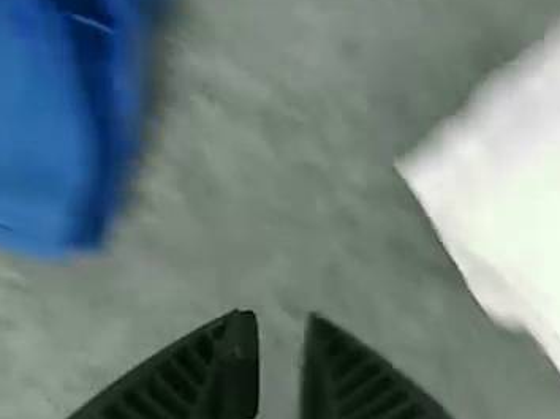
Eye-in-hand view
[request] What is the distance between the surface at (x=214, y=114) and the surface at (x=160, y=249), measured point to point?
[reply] 2.0 inches
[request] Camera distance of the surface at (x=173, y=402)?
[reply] 4.3 inches
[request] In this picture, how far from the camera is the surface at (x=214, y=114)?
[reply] 9.8 inches
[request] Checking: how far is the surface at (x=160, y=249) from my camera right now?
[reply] 9.9 inches
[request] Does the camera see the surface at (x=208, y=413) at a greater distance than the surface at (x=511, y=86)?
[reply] No
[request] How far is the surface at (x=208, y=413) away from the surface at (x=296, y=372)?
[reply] 6.0 inches
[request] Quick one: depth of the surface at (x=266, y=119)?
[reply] 9.9 inches
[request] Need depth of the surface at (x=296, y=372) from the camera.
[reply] 10.2 inches
